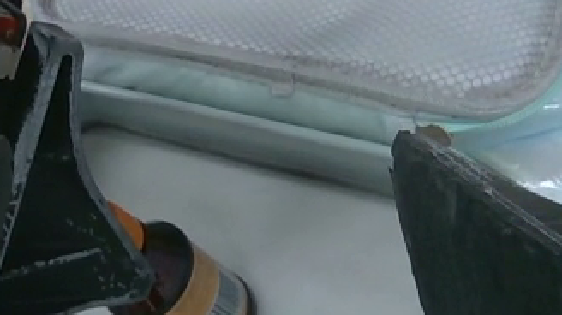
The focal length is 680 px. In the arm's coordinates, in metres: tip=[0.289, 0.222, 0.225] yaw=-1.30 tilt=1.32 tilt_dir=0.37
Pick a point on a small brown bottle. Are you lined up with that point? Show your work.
Small brown bottle: at (199, 307)
Where the gripper would land if it went straight down: (342, 267)
Gap right in the image ≈ -0.052 m
Gap up in the image ≈ -0.021 m
Image right, in the arm's axes = (cos(yaw), sin(yaw)) = (cos(-1.30), sin(-1.30)) = (0.267, -0.964)
Image up, in the arm's axes = (-sin(yaw), cos(yaw)) = (0.964, 0.267)
Move = gap right × image right + gap up × image up = -0.052 × (0.267, -0.964) + (-0.021) × (0.964, 0.267) = (-0.034, 0.045) m
Goal = tip + move = (0.289, 0.222) + (-0.034, 0.045) = (0.255, 0.267) m
Length of the move = √((-0.034)² + 0.045²) = 0.056 m
Lined up (within 0.02 m)? 0.056 ≥ 0.02, so no
